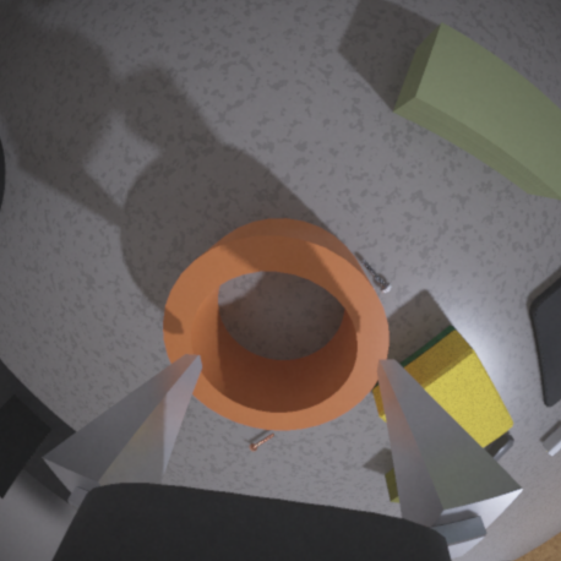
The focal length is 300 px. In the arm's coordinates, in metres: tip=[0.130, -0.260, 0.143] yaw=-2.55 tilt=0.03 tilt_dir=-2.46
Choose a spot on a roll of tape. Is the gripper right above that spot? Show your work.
Roll of tape: pixel (262, 379)
Where the gripper would land: (292, 304)
Gap right in the image ~ -0.018 m
Gap up in the image ~ -0.039 m
Image right, in the arm's axes = (cos(yaw), sin(yaw)) = (cos(-2.55), sin(-2.55)) = (-0.830, -0.558)
Image up, in the arm's axes = (-sin(yaw), cos(yaw)) = (0.558, -0.830)
Move = gap right * image right + gap up * image up = -0.018 * (-0.830, -0.558) + (-0.039) * (0.558, -0.830) = (-0.007, 0.042) m
Goal = tip + move = (0.130, -0.260) + (-0.007, 0.042) = (0.123, -0.218) m
Distance to move = sqrt((-0.007)**2 + 0.042**2) = 0.043 m
Lined up (within 0.02 m)? 0.043 >= 0.02, so no
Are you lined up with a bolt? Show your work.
Bolt: pixel (377, 278)
Where the gripper would land: (292, 304)
Gap right in the image ~ 0.047 m
Gap up in the image ~ 0.019 m
Image right, in the arm's axes = (cos(yaw), sin(yaw)) = (cos(-2.55), sin(-2.55)) = (-0.830, -0.558)
Image up, in the arm's axes = (-sin(yaw), cos(yaw)) = (0.558, -0.830)
Move = gap right * image right + gap up * image up = 0.047 * (-0.830, -0.558) + 0.019 * (0.558, -0.830) = (-0.028, -0.042) m
Goal = tip + move = (0.130, -0.260) + (-0.028, -0.042) = (0.102, -0.302) m
Distance to move = sqrt((-0.028)**2 + (-0.042)**2) = 0.050 m
Lined up (within 0.02 m)? 0.050 >= 0.02, so no
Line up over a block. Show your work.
Block: pixel (490, 113)
Where the gripper would land: (292, 304)
Gap right in the image ~ 0.091 m
Gap up in the image ~ 0.111 m
Image right, in the arm's axes = (cos(yaw), sin(yaw)) = (cos(-2.55), sin(-2.55)) = (-0.830, -0.558)
Image up, in the arm's axes = (-sin(yaw), cos(yaw)) = (0.558, -0.830)
Move = gap right * image right + gap up * image up = 0.091 * (-0.830, -0.558) + 0.111 * (0.558, -0.830) = (-0.014, -0.143) m
Goal = tip + move = (0.130, -0.260) + (-0.014, -0.143) = (0.116, -0.403) m
Distance to move = sqrt((-0.014)**2 + (-0.143)**2) = 0.144 m
Lined up already (within 0.02 m)? 0.144 >= 0.02, so no
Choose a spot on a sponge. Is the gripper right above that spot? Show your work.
Sponge: pixel (457, 385)
Where the gripper would land: (292, 304)
Gap right in the image ~ 0.100 m
Gap up in the image ~ -0.039 m
Image right, in the arm's axes = (cos(yaw), sin(yaw)) = (cos(-2.55), sin(-2.55)) = (-0.830, -0.558)
Image up, in the arm's axes = (-sin(yaw), cos(yaw)) = (0.558, -0.830)
Move = gap right * image right + gap up * image up = 0.100 * (-0.830, -0.558) + (-0.039) * (0.558, -0.830) = (-0.105, -0.023) m
Goal = tip + move = (0.130, -0.260) + (-0.105, -0.023) = (0.025, -0.283) m
Distance to move = sqrt((-0.105)**2 + (-0.023)**2) = 0.107 m
Lined up (within 0.02 m)? 0.107 >= 0.02, so no
